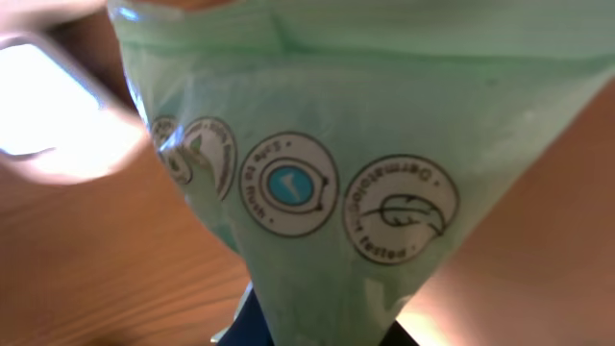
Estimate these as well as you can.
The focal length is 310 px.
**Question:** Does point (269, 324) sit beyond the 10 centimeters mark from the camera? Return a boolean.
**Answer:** false

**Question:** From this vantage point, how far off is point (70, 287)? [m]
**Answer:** About 0.363 meters from the camera.

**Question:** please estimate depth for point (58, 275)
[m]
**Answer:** Its depth is about 0.364 meters.

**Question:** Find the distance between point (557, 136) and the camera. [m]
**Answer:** About 0.292 meters from the camera.

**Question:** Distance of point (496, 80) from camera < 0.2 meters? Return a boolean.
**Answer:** false

